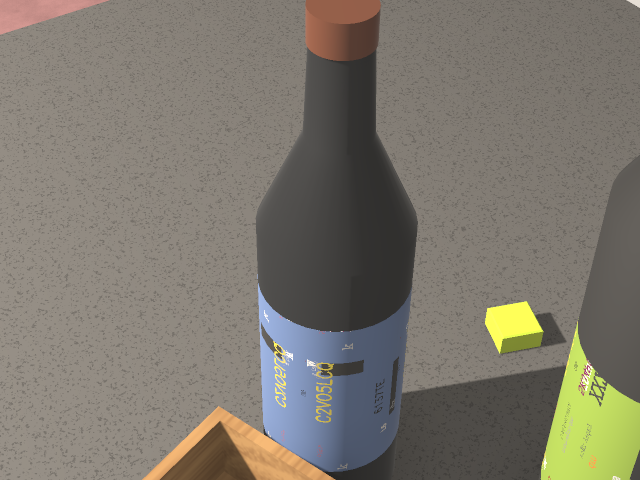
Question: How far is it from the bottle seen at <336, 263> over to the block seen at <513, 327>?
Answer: 9.7 inches.

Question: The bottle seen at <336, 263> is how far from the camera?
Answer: 19.1 inches.

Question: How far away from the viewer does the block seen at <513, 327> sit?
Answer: 27.5 inches.

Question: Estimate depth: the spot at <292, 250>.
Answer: 19.3 inches.

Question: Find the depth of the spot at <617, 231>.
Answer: 17.5 inches.

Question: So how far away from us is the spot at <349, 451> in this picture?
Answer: 22.7 inches.

